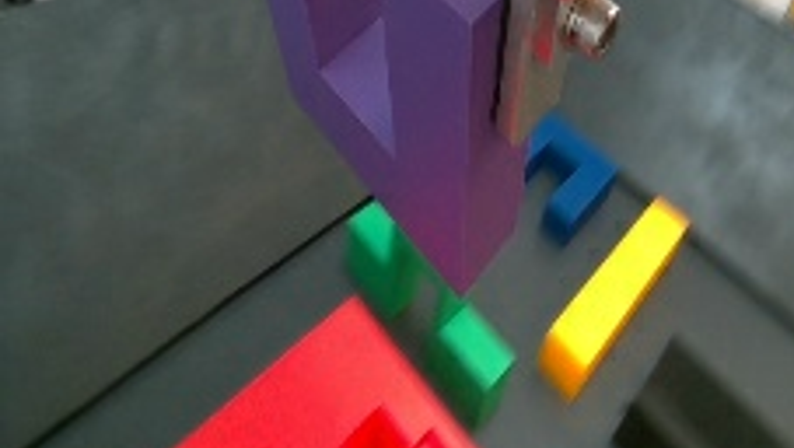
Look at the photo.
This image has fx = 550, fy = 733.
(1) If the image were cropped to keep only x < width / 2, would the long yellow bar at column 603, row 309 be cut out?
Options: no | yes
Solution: yes
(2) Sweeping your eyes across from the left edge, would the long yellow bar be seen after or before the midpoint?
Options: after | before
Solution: after
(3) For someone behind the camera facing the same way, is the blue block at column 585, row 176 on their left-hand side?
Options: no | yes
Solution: no
